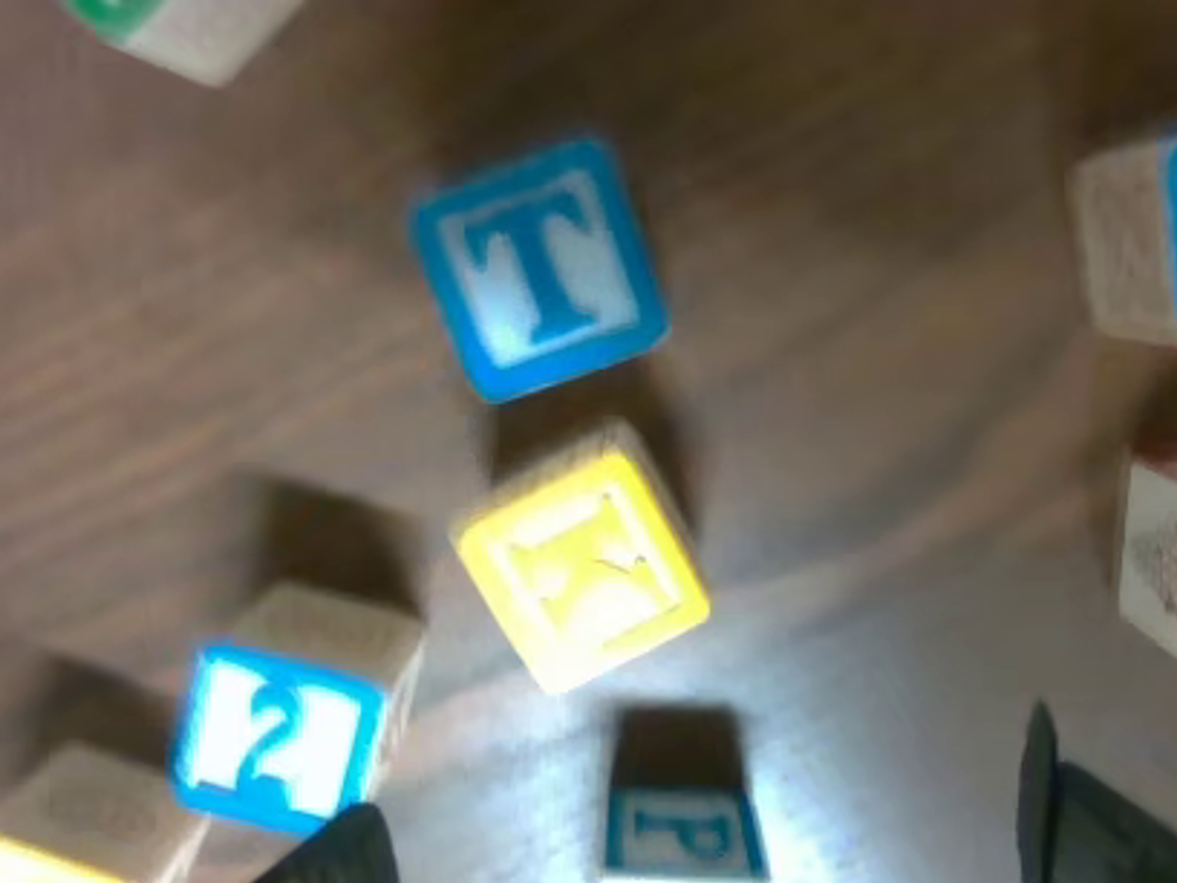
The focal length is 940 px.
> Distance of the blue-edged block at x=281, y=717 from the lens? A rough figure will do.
roughly 6 inches
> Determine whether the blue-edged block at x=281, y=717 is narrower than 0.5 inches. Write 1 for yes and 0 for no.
0
